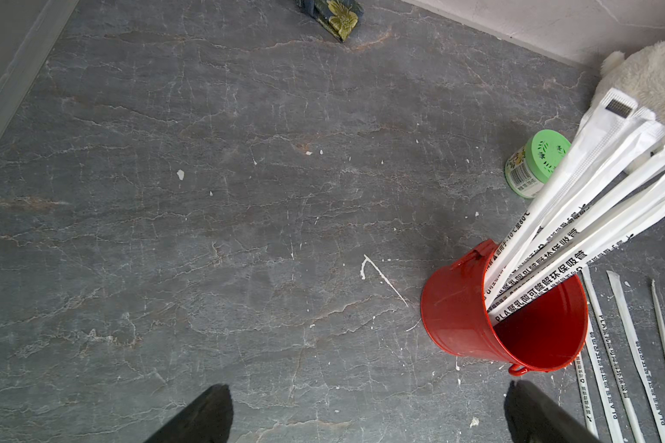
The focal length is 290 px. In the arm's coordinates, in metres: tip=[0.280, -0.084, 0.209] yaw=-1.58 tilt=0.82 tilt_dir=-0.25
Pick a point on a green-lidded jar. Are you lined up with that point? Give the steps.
Green-lidded jar: at (531, 165)
Where the gripper would land if it went straight down: (319, 364)
Gap right in the picture ≈ 0.235 m
Gap up in the picture ≈ 0.206 m
Picture right, in the arm's axes = (cos(yaw), sin(yaw)) = (cos(-1.58), sin(-1.58)) = (-0.009, -1.000)
Picture up, in the arm's axes = (-sin(yaw), cos(yaw)) = (1.000, -0.009)
Move = gap right × picture right + gap up × picture up = 0.235 × (-0.009, -1.000) + 0.206 × (1.000, -0.009) = (0.204, -0.237) m
Target = tip + move = (0.280, -0.084) + (0.204, -0.237) = (0.484, -0.321) m
Length of the move = √(0.204² + (-0.237)²) = 0.313 m
Lined up (within 0.02 m)? 0.313 ≥ 0.02, so no
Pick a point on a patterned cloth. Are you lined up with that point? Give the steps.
Patterned cloth: at (335, 10)
Where the gripper would land if it went straight down: (319, 364)
Gap right in the picture ≈ -0.005 m (as if seen from straight overhead; perspective puts the point's pixel right of the landing spot)
Gap up in the picture ≈ 0.385 m
Picture right, in the arm's axes = (cos(yaw), sin(yaw)) = (cos(-1.58), sin(-1.58)) = (-0.009, -1.000)
Picture up, in the arm's axes = (-sin(yaw), cos(yaw)) = (1.000, -0.009)
Move = gap right × picture right + gap up × picture up = -0.005 × (-0.009, -1.000) + 0.385 × (1.000, -0.009) = (0.385, 0.002) m
Target = tip + move = (0.280, -0.084) + (0.385, 0.002) = (0.665, -0.082) m
Length of the move = √(0.385² + 0.002²) = 0.385 m
Lined up (within 0.02 m)? 0.385 ≥ 0.02, so no
